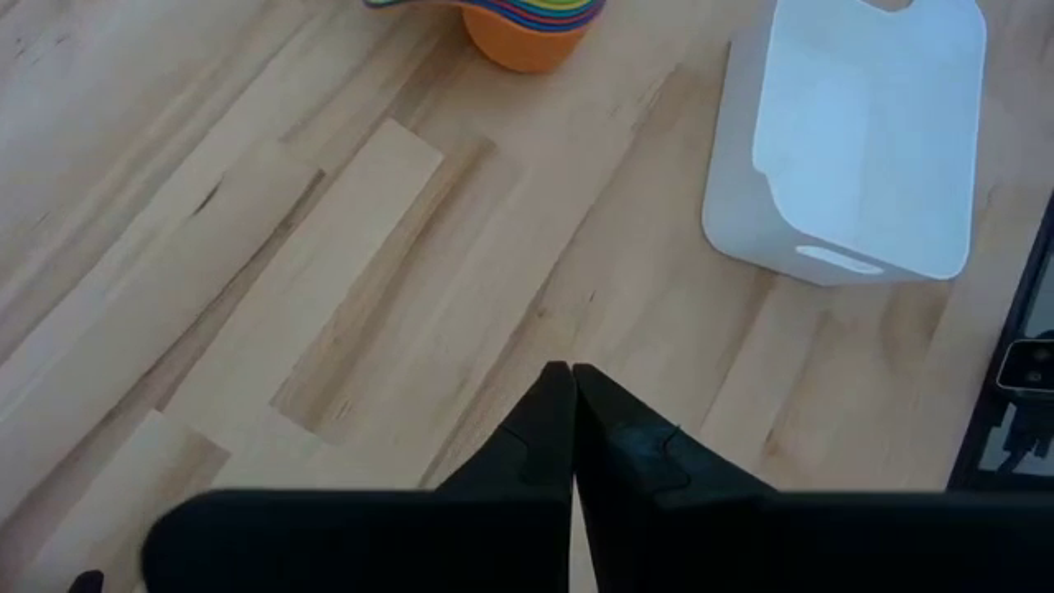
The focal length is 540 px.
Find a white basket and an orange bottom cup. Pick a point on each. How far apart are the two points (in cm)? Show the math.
White basket: at (840, 203), depth ≈ 39.3 cm
Orange bottom cup: at (529, 50), depth ≈ 31.1 cm
Difference across the image ≈ 24.3 cm
Depth difference = 39.3 − 31.1 = 8.2 cm
Straight-line distance = √(difference across the image² + depth difference²) = √(24.3² + 8.2²) = 25.6 cm
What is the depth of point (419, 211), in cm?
31.7
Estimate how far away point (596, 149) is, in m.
0.351
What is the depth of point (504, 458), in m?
0.066
